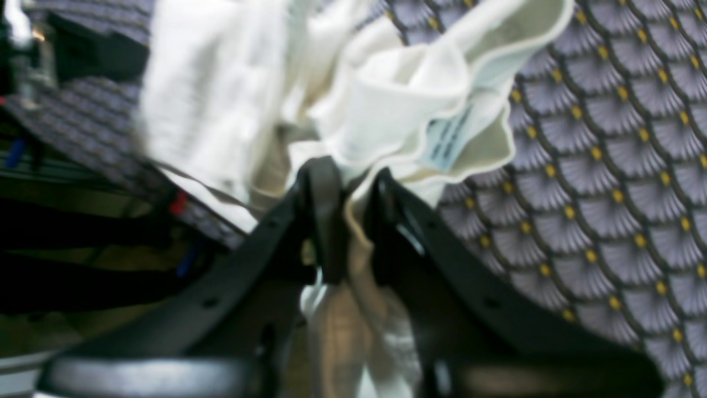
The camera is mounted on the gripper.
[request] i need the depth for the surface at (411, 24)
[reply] about 9.2 inches
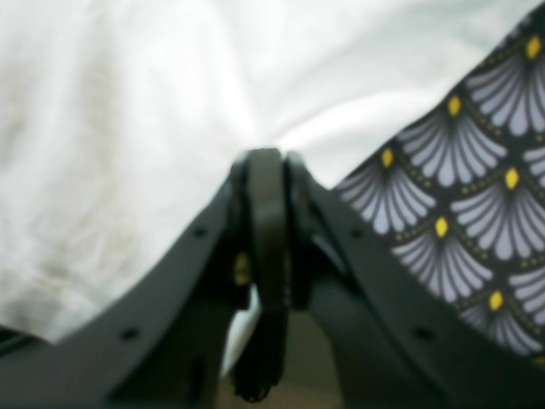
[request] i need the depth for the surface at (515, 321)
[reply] about 4.7 inches
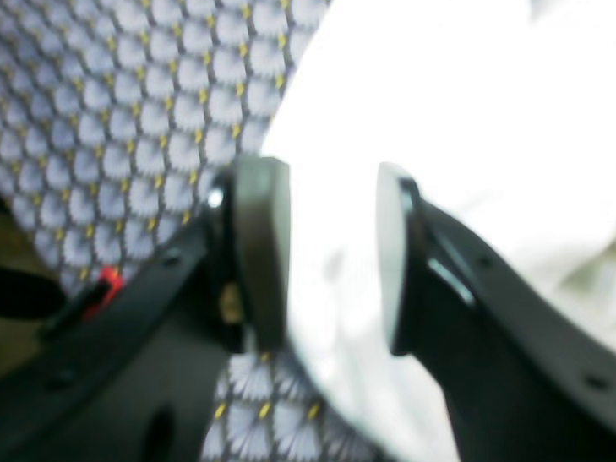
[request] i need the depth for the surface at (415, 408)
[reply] about 7.9 inches
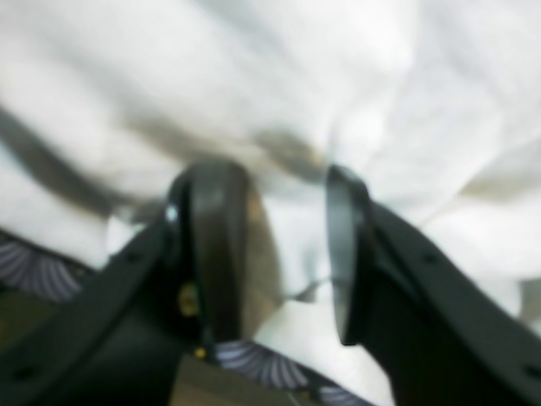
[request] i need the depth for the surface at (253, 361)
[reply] about 5.3 inches
